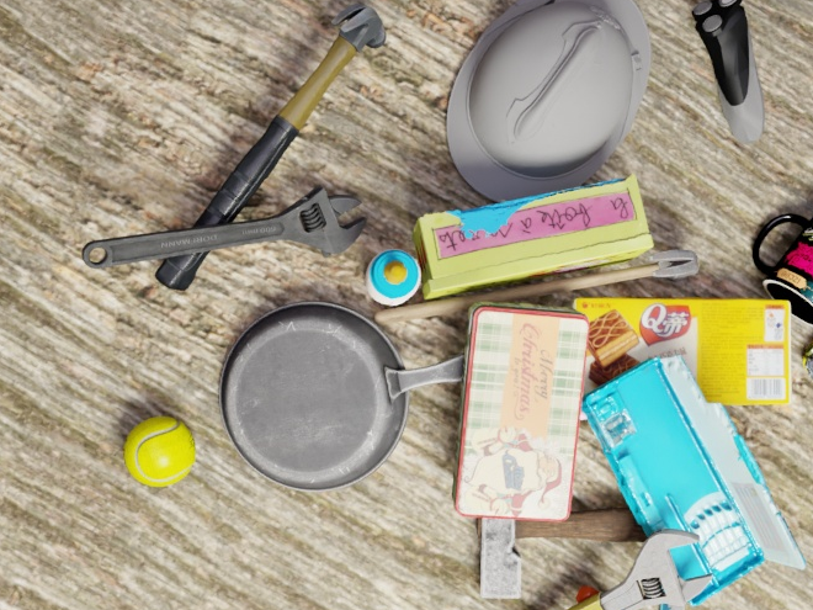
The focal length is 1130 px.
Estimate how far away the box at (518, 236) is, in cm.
111.5
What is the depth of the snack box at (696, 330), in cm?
116.4
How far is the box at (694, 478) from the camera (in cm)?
105.7
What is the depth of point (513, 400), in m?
1.05
